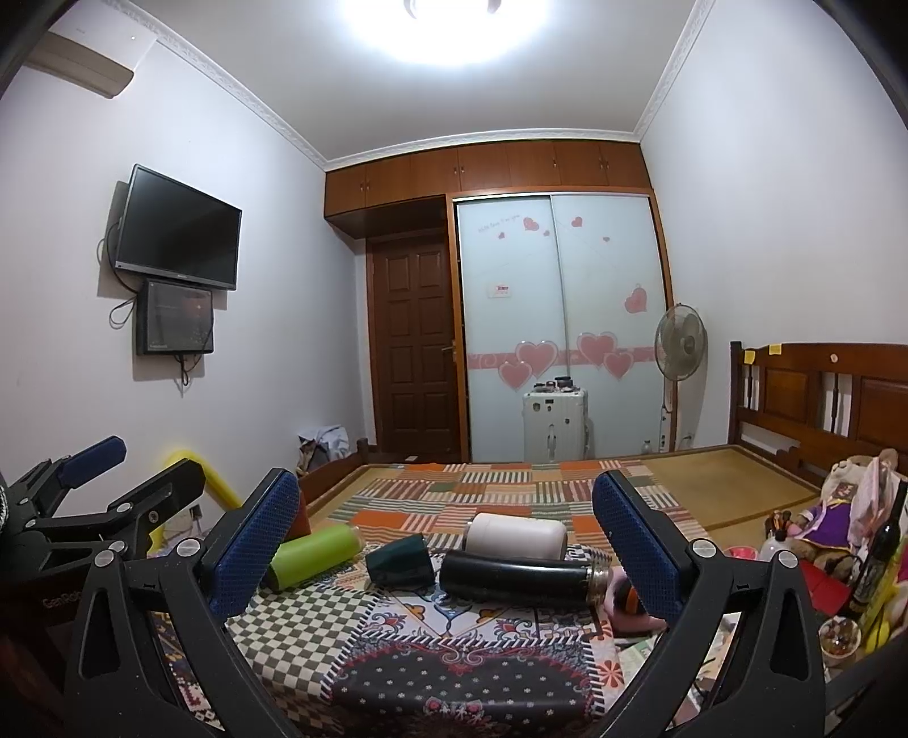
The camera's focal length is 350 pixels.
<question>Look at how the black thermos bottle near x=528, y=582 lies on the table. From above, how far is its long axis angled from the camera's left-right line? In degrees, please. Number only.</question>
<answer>21</answer>
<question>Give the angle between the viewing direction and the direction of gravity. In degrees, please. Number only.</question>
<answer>89</answer>
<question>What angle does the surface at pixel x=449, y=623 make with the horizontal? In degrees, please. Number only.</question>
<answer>0</answer>
